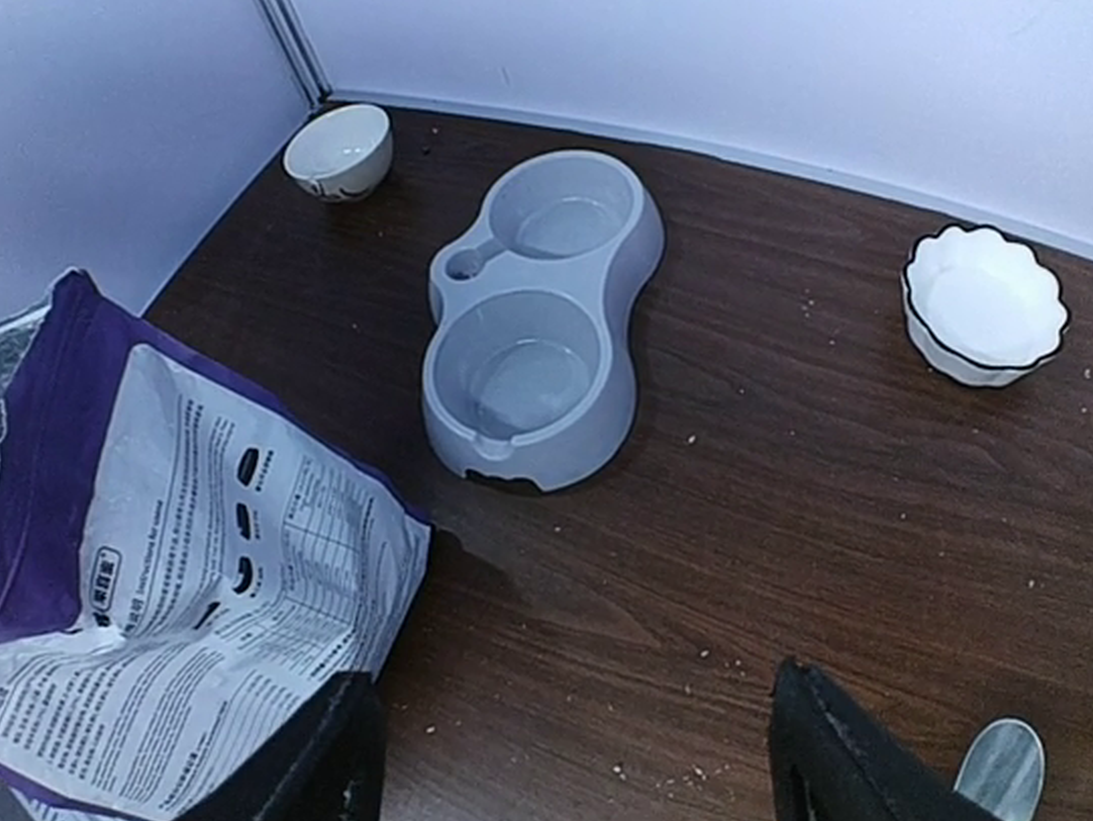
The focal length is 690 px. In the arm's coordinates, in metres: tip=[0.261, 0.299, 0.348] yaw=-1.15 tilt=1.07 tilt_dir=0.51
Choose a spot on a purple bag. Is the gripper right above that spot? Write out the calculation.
Purple bag: pixel (146, 567)
Going straight down, the gripper lands at: (666, 762)
Error right in the picture ≈ -0.179 m
Error up in the picture ≈ 0.053 m
Picture right, in the arm's axes = (cos(yaw), sin(yaw)) = (cos(-1.15), sin(-1.15)) = (0.408, -0.913)
Picture up, in the arm's axes = (-sin(yaw), cos(yaw)) = (0.913, 0.408)
Move = error right × picture right + error up × picture up = -0.179 × (0.408, -0.913) + 0.053 × (0.913, 0.408) = (-0.025, 0.185) m
Goal = tip + move = (0.261, 0.299) + (-0.025, 0.185) = (0.236, 0.484) m
Length of the move = √((-0.025)² + 0.185²) = 0.187 m
Lined up (within 0.02 m)? 0.187 ≥ 0.02, so no
